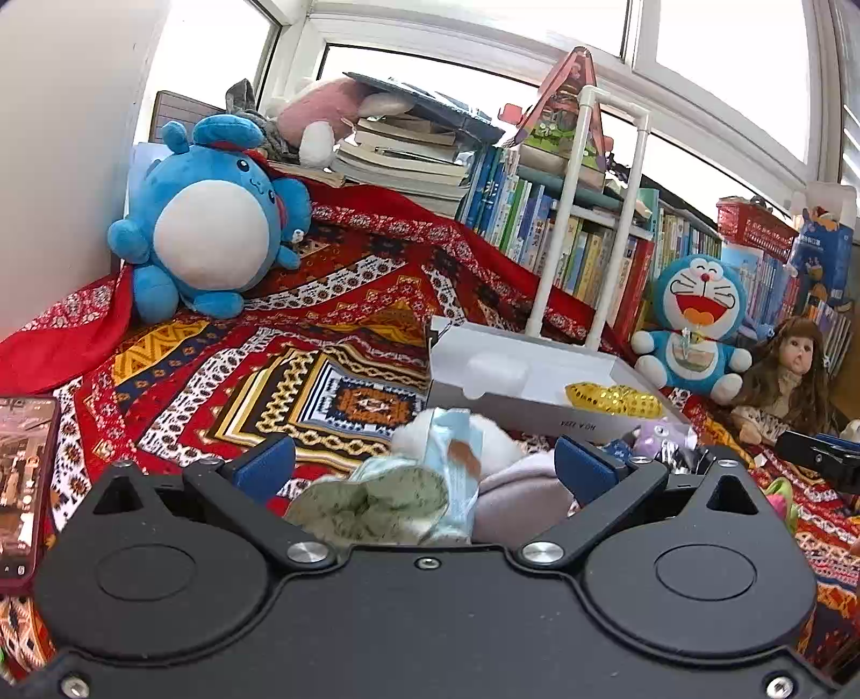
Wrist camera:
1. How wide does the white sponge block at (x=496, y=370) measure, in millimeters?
The white sponge block at (x=496, y=370): about 62 mm.
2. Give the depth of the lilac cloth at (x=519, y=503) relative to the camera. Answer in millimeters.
About 213 mm from the camera.
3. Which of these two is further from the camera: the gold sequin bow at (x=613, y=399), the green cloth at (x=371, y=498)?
The gold sequin bow is the farther one.
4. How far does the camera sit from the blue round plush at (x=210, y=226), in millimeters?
It's 376 mm away.
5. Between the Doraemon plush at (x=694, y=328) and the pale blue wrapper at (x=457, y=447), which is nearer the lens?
The pale blue wrapper is nearer the lens.
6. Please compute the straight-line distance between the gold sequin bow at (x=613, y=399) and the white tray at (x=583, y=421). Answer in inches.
My estimate is 2.0 in.
